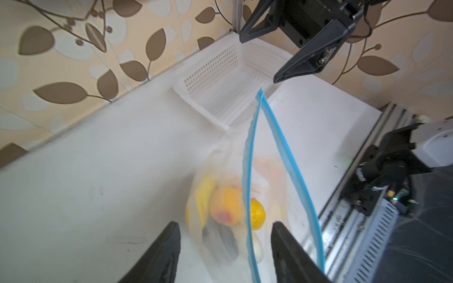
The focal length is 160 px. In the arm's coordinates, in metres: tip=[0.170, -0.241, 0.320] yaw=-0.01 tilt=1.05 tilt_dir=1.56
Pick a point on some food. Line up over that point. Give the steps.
Food: pixel (257, 209)
Spot straight below the gripper: (223, 247)
Error right in the picture ≈ 0.062 m
Error up in the picture ≈ 0.054 m
Picture right, in the arm's axes = (cos(yaw), sin(yaw)) = (cos(-0.01), sin(-0.01)) = (1.000, -0.010)
Picture up, in the arm's axes = (-sin(yaw), cos(yaw)) = (0.010, 1.000)
Move = error right × picture right + error up × picture up = 0.062 × (1.000, -0.010) + 0.054 × (0.010, 1.000) = (0.063, 0.053) m
Goal = tip + move = (0.170, -0.241) + (0.063, 0.053) = (0.233, -0.188) m
Distance to move = √(0.063² + 0.053²) = 0.082 m
Lined up already (within 0.02 m)? 0.082 ≥ 0.02, so no
